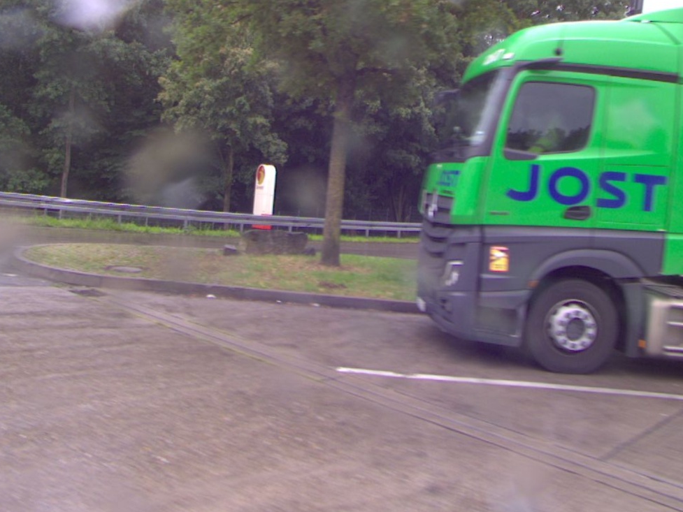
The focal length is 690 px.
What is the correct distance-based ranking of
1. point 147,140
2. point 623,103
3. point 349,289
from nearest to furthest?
1. point 623,103
2. point 349,289
3. point 147,140

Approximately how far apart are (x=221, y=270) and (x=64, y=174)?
23.9 m

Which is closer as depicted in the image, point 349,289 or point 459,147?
point 459,147

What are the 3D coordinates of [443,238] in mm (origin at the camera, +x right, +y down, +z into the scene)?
(1135, -194, 7641)

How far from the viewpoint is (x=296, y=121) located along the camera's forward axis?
27.8 metres

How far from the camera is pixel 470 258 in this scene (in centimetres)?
710

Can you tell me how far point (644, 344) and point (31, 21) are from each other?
28795 mm

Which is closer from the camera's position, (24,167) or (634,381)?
(634,381)

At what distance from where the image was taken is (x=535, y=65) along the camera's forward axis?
22.6 feet

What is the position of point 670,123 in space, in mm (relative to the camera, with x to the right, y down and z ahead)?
(3426, -1320, 7033)

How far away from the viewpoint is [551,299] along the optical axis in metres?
7.19

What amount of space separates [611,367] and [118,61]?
1090 inches

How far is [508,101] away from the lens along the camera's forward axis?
6.95m

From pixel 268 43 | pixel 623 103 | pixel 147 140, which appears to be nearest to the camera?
pixel 623 103

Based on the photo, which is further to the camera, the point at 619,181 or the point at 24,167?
the point at 24,167

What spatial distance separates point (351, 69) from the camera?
12.2 m

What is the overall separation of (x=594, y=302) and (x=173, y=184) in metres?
26.5

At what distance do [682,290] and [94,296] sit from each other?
23.6ft

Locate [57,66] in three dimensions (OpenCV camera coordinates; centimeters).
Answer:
(-1241, -799, 3002)

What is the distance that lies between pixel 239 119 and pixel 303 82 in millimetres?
13617

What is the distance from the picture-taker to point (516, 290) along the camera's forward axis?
23.3ft

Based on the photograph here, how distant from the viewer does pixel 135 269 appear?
10.6 meters

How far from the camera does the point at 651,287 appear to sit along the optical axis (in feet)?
25.5
